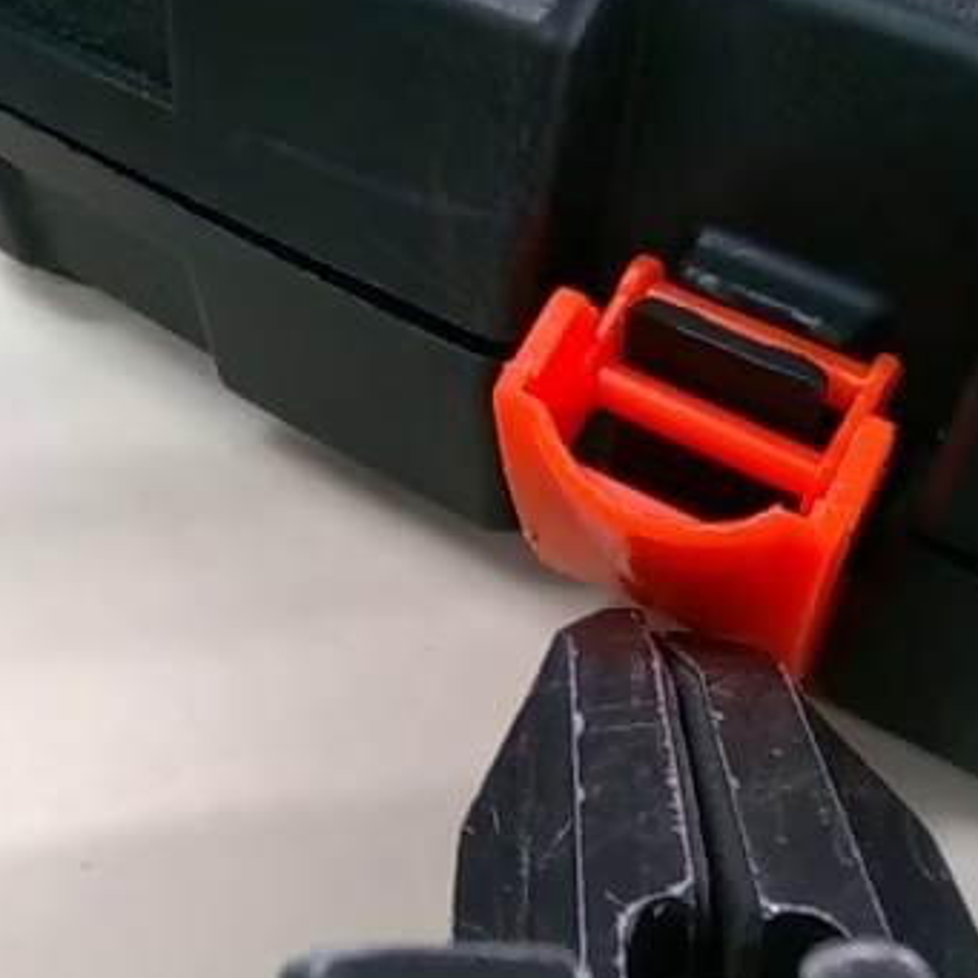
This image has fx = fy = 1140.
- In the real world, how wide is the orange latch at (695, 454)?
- 2.8 cm
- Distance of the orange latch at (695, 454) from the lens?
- 8.8 cm
